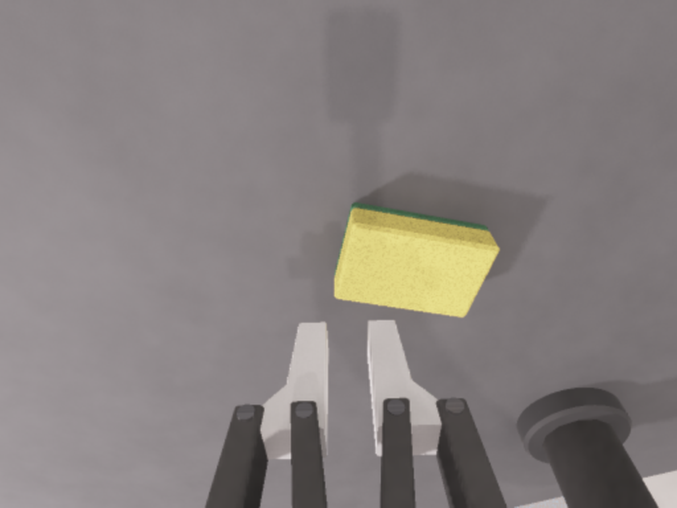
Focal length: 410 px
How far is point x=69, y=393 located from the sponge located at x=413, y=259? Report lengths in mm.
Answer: 314 millimeters
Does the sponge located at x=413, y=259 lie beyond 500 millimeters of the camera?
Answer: no
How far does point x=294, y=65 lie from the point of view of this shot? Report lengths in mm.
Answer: 202 millimeters
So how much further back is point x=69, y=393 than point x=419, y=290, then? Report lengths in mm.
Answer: 99 millimeters
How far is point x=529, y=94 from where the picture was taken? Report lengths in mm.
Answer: 210 millimeters
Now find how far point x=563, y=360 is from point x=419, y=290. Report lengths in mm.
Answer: 163 millimeters
